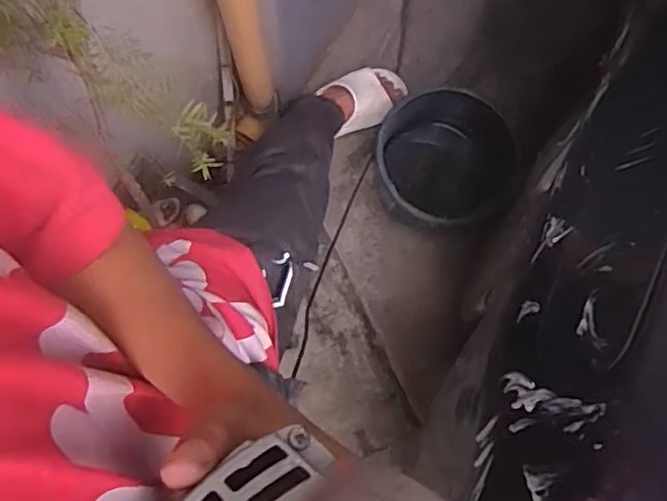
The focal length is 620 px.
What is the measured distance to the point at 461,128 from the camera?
4.100ft

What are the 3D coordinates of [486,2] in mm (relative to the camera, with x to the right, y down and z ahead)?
(337, -546, 1367)

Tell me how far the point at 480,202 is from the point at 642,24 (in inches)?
20.01

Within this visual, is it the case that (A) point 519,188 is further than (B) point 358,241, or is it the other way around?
(B) point 358,241

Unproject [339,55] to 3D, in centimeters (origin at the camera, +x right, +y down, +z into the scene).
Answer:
(1.3, -40.6, 129.3)

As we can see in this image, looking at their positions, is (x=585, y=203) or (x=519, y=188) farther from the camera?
(x=519, y=188)

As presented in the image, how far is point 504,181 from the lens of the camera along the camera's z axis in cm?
117.4

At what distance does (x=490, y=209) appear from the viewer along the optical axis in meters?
1.171

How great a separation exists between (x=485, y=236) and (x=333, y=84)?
430mm

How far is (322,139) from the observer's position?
1.014 meters

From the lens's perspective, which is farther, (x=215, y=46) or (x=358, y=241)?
(x=358, y=241)

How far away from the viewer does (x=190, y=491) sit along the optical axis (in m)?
0.201

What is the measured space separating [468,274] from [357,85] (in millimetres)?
441

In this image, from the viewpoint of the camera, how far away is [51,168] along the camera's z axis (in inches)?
12.71

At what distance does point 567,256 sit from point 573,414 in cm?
17.0

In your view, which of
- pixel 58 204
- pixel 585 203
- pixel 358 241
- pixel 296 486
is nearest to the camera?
pixel 296 486

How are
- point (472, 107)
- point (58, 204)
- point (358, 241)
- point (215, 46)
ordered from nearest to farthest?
1. point (58, 204)
2. point (215, 46)
3. point (472, 107)
4. point (358, 241)

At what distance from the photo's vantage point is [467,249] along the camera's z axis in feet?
4.030

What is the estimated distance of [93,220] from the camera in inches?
13.77

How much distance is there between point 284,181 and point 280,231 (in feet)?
0.364

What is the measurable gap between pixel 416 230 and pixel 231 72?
477 mm

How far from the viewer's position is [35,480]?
27.4 cm

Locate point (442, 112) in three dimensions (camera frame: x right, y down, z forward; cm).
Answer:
(21.0, -26.5, 119.7)
